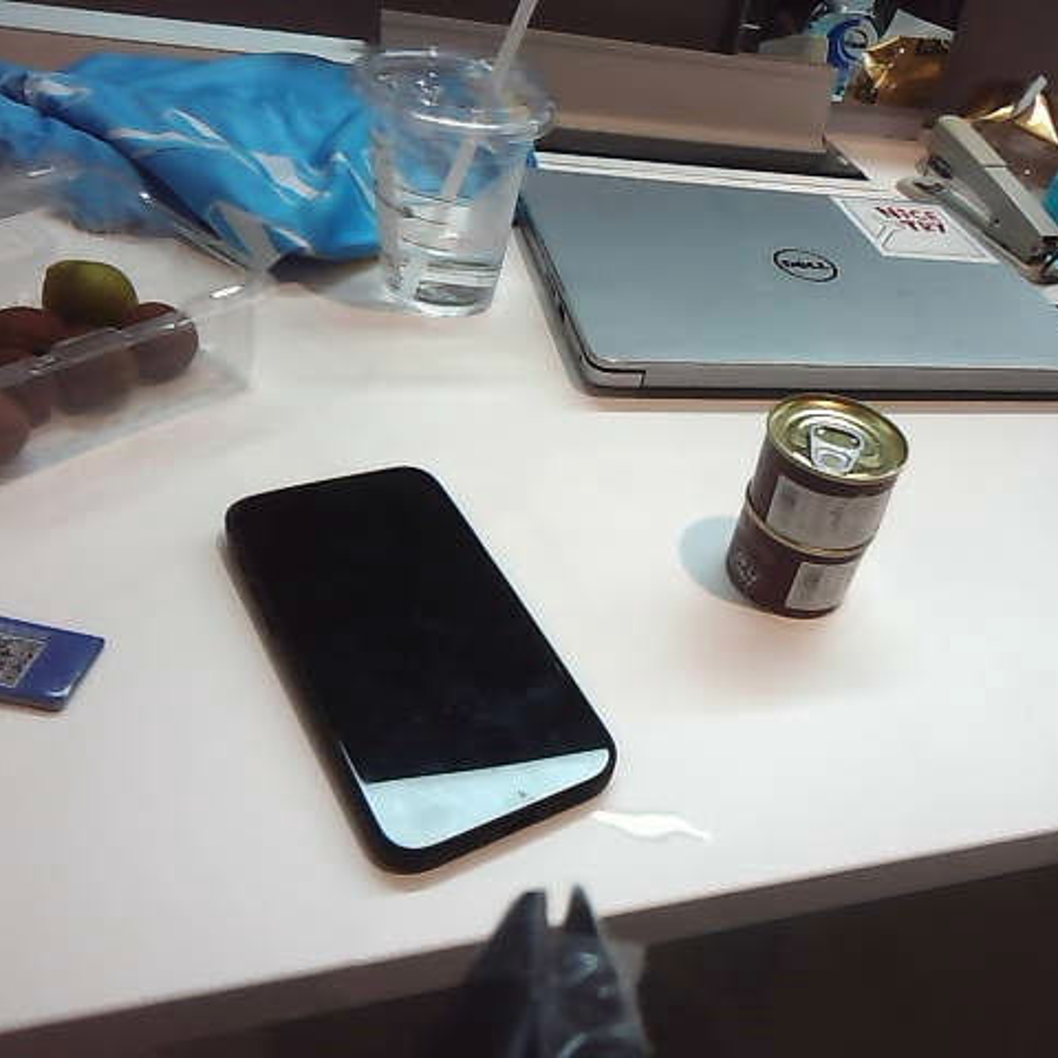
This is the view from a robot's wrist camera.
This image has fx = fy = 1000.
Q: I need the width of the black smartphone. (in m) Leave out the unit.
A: 0.083
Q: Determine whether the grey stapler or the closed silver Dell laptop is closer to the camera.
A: closed silver Dell laptop
